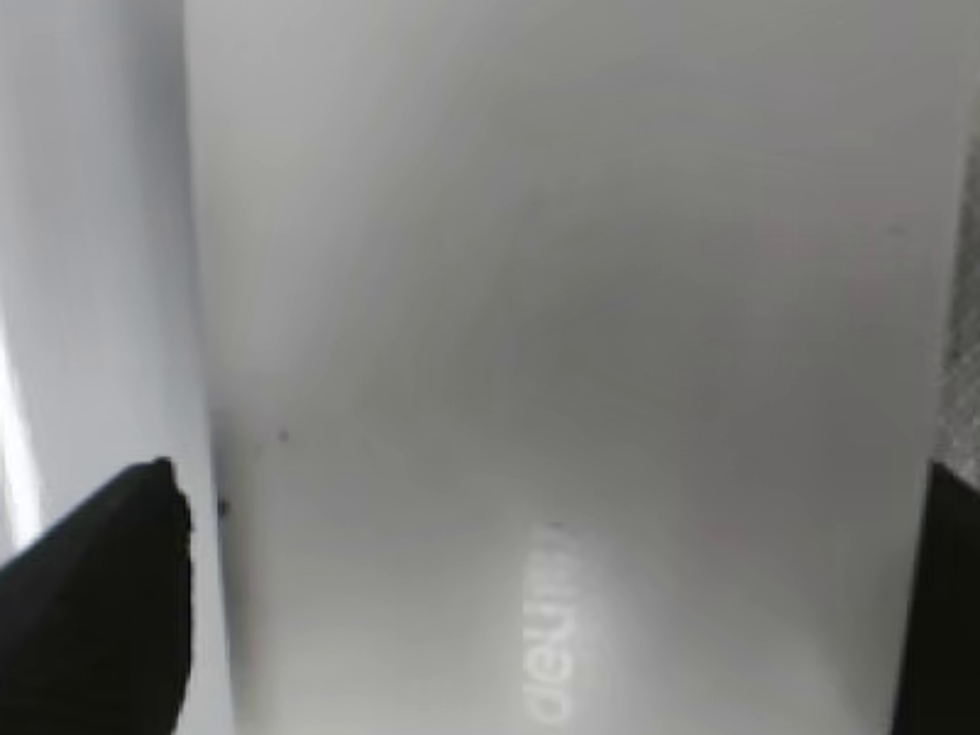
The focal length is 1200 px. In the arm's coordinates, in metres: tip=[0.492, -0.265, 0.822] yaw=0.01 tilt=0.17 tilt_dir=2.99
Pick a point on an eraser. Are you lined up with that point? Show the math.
Eraser: at (575, 350)
Spot straight below the gripper: (517, 534)
Error right in the picture ~ 0.007 m
Error up in the picture ~ 0.028 m
Picture right, in the arm's axes = (cos(yaw), sin(yaw)) = (cos(0.01), sin(0.01)) = (1.000, 0.010)
Picture up, in the arm's axes = (-sin(yaw), cos(yaw)) = (-0.010, 1.000)
Move = error right * picture right + error up * picture up = 0.007 * (1.000, 0.010) + 0.028 * (-0.010, 1.000) = (0.007, 0.028) m
Target = tip + move = (0.492, -0.265) + (0.007, 0.028) = (0.499, -0.237) m
Distance to move = sqrt(0.007**2 + 0.028**2) = 0.029 m
Lined up (within 0.02 m)? 0.029 >= 0.02, so no
